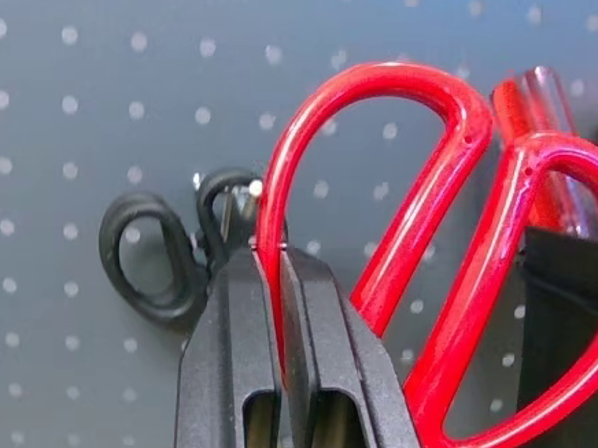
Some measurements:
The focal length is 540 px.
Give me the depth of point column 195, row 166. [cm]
20.1 centimeters.
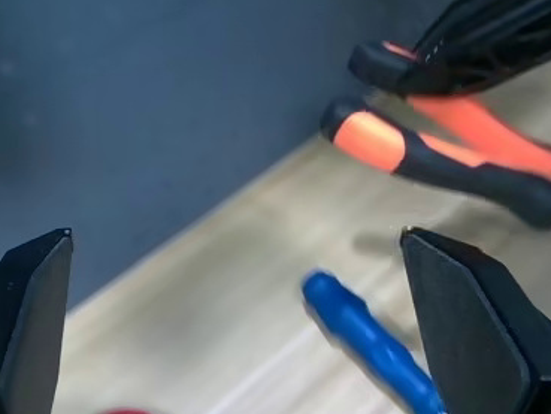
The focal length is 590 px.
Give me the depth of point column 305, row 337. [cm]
29.7 centimeters.
